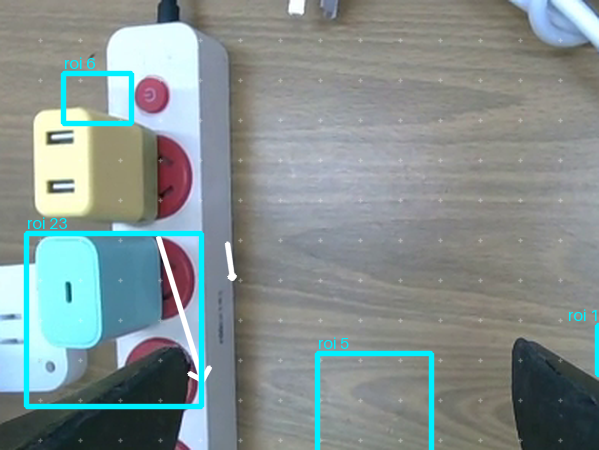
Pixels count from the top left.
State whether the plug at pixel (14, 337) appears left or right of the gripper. left
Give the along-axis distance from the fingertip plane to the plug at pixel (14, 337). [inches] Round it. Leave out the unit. 4
